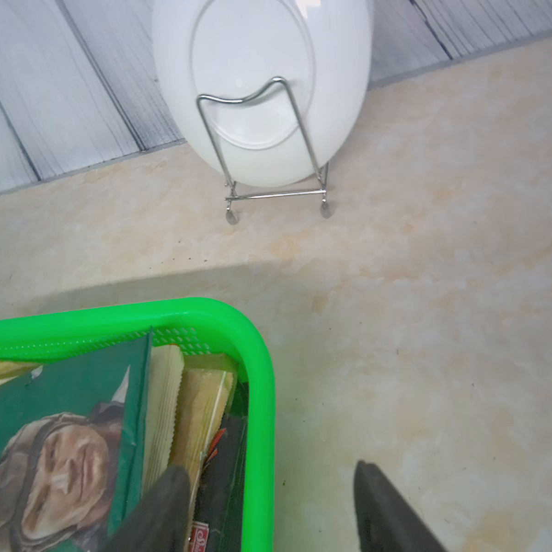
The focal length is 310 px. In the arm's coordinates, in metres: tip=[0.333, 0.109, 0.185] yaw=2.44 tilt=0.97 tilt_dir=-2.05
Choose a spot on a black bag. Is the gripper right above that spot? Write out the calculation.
Black bag: pixel (226, 454)
Going straight down, the gripper lands at: (338, 466)
Error right in the picture ≈ -0.063 m
Error up in the picture ≈ 0.007 m
Picture right, in the arm's axes = (cos(yaw), sin(yaw)) = (cos(2.44), sin(2.44)) = (-0.764, 0.645)
Picture up, in the arm's axes = (-sin(yaw), cos(yaw)) = (-0.645, -0.764)
Move = error right × picture right + error up × picture up = -0.063 × (-0.764, 0.645) + 0.007 × (-0.645, -0.764) = (0.044, -0.046) m
New position = tip + move = (0.333, 0.109) + (0.044, -0.046) = (0.377, 0.063) m
Distance to move = √(0.044² + (-0.046)²) = 0.064 m
Lined up (within 0.02 m)? 0.064 ≥ 0.02, so no
